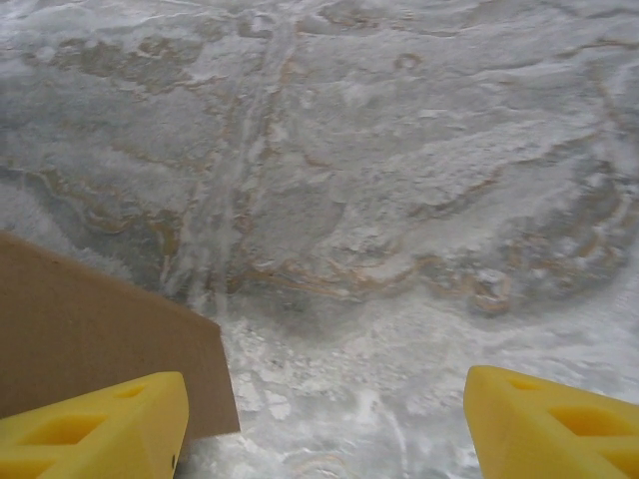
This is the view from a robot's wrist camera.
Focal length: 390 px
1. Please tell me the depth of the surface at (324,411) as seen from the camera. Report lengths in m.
0.199 metres, roughly.
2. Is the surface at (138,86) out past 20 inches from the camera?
no
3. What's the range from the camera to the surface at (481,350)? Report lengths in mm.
Roughly 191 millimetres.
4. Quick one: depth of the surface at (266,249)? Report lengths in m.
The depth is 0.224 metres.
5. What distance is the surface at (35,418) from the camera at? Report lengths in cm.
About 6.9 centimetres from the camera.
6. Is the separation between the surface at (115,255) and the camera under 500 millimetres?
yes
